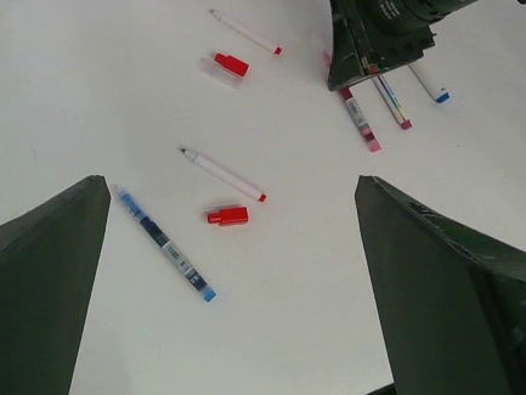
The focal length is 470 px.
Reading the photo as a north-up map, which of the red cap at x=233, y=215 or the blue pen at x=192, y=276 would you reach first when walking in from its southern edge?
The blue pen.
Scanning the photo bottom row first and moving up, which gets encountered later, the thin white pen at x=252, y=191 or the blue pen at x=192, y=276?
The thin white pen.
